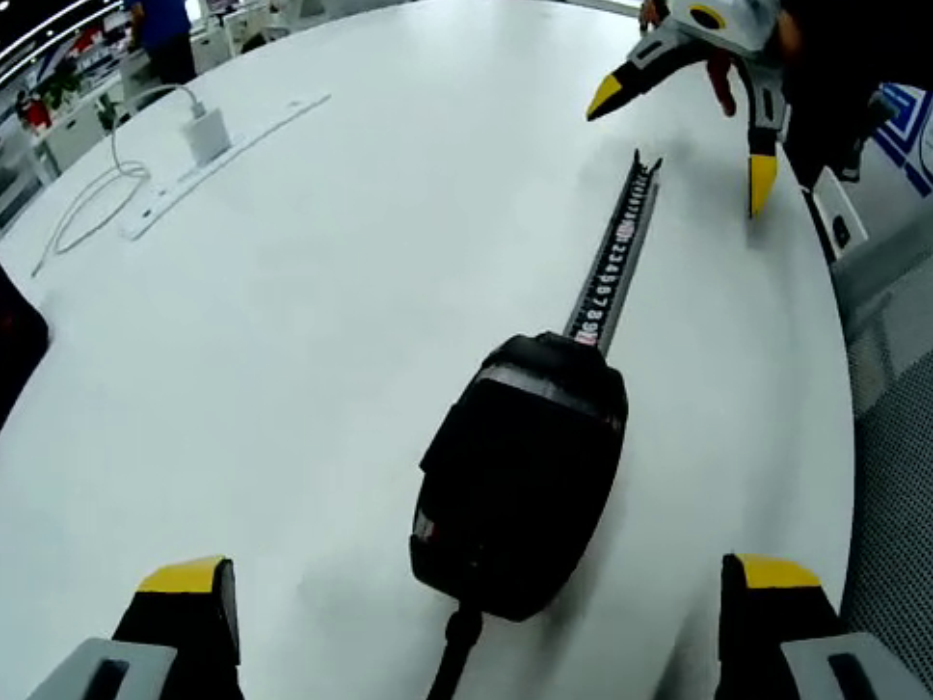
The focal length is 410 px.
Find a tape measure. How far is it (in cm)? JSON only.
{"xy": [521, 473], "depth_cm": 8.8}
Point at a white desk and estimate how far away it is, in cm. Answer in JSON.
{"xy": [288, 299], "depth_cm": 21.9}
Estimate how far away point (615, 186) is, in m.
0.299
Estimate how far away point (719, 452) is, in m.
0.181
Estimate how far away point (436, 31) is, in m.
0.622
